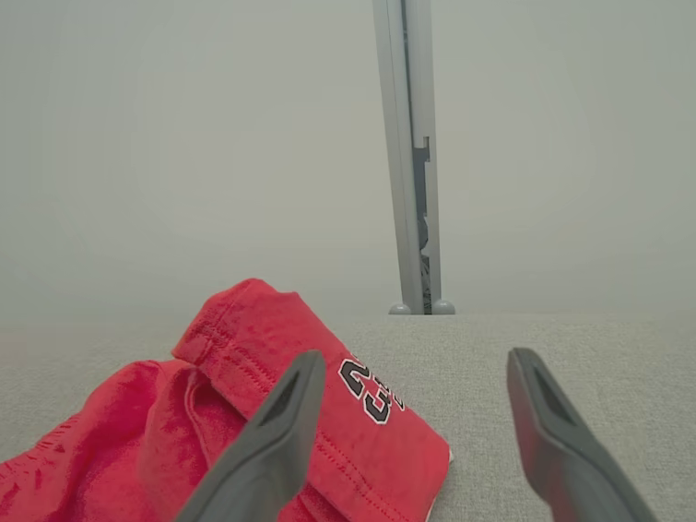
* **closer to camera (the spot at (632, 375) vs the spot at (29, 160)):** the spot at (632, 375)
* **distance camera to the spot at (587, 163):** 0.63 metres
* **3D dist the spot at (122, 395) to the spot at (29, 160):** 0.71 metres
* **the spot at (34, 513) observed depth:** 0.22 metres
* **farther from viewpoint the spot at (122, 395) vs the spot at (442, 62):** the spot at (442, 62)
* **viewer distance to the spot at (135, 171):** 0.79 metres
